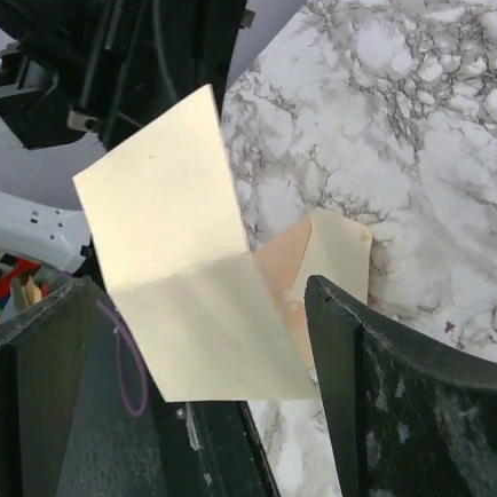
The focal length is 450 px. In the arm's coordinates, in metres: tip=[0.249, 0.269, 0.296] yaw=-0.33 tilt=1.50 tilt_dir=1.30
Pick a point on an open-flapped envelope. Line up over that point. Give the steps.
Open-flapped envelope: at (188, 289)
Going straight down, the gripper lands at: (275, 321)
Offset right in the image ≈ -0.038 m
Offset up in the image ≈ 0.023 m
Image right, in the arm's axes = (cos(yaw), sin(yaw)) = (cos(-0.33), sin(-0.33)) = (0.946, -0.324)
Image up, in the arm's axes = (-sin(yaw), cos(yaw)) = (0.324, 0.946)
Move = offset right × image right + offset up × image up = -0.038 × (0.946, -0.324) + 0.023 × (0.324, 0.946) = (-0.028, 0.034) m
Target = tip + move = (0.249, 0.269) + (-0.028, 0.034) = (0.221, 0.303) m
Length of the move = √((-0.028)² + 0.034²) = 0.044 m
Lined up before moving (within 0.02 m)? 0.044 ≥ 0.02, so no
